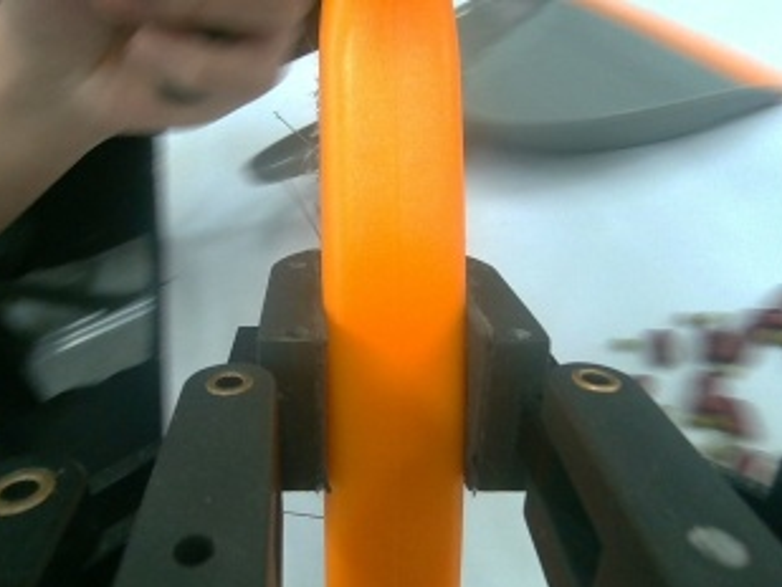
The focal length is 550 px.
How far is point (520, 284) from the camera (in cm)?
23.7
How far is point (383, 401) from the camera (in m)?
0.081
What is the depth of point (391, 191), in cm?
7.7
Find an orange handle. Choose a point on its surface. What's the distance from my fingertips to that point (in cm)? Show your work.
Where the fingertips would meet: pixel (381, 335), depth ≈ 11.2 cm
Orange handle: pixel (391, 163), depth ≈ 7.6 cm
Ahead = object depth - fingertip depth = 7.6 - 11.2 = -3.6 cm
Right of the fingertips ≈ -0.2 cm
Down from the fingertips ≈ -2.6 cm
Distance = √(ahead² + right² + down²) = √((-3.6)² + (-0.2)² + (-2.6)²) = 4.4 cm
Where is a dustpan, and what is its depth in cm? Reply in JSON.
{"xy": [613, 77], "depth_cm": 30.3}
